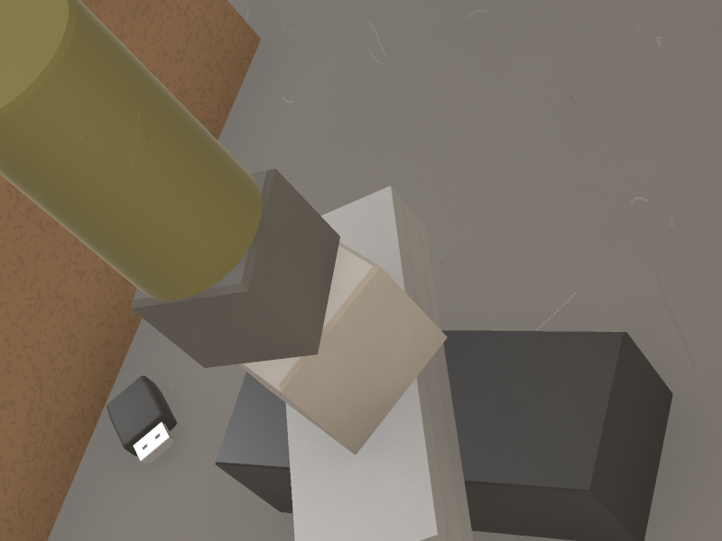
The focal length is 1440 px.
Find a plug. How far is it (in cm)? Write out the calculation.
Location: (143, 419)
Edges: (120, 440), (166, 402)
Span in the image = √((166 - 120)² + (440 - 402)²) = 60 px
True span ≈ 2.2 cm
Distance = focal length × true span / span in the image = 1440 × 2.2 / 60 = 52.8 cm
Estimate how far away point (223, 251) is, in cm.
34.7
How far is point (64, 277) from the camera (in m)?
0.544
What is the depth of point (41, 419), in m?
0.537
